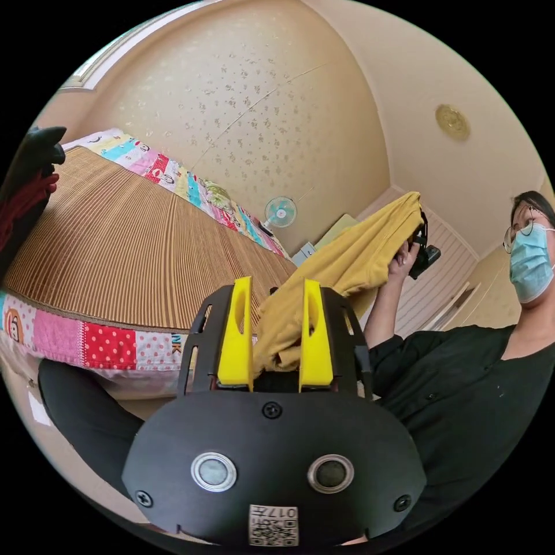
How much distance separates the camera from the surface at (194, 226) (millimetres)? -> 737 mm
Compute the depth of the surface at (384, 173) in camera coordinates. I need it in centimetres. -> 232.9 cm
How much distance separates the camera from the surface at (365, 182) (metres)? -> 2.365 m
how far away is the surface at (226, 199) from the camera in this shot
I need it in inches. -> 54.7 in
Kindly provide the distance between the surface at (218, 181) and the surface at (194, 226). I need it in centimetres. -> 111.3 cm
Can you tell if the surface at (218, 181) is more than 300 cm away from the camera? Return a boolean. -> false
